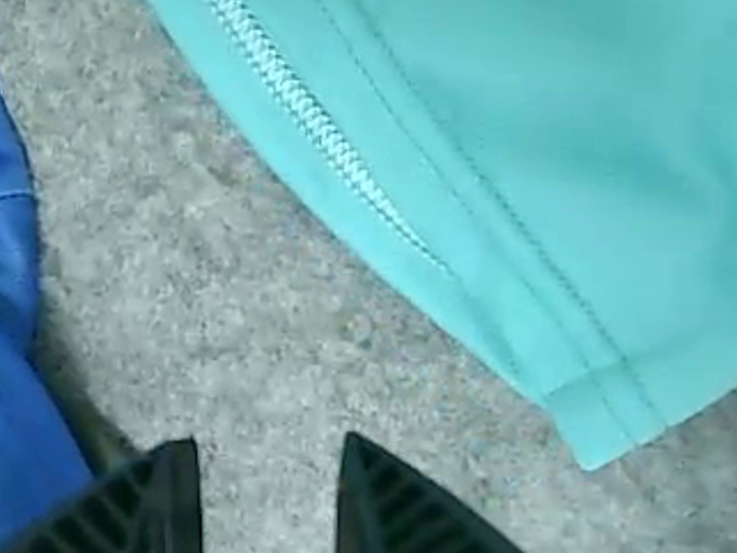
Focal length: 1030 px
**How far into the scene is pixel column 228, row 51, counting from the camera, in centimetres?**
Approximately 22.4 cm.

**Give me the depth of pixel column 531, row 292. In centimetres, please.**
22.9 cm or so.

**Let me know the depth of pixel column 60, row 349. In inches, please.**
Approximately 9.5 in.

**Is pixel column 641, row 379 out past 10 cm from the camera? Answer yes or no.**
yes

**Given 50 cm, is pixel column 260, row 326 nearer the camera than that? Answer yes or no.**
yes

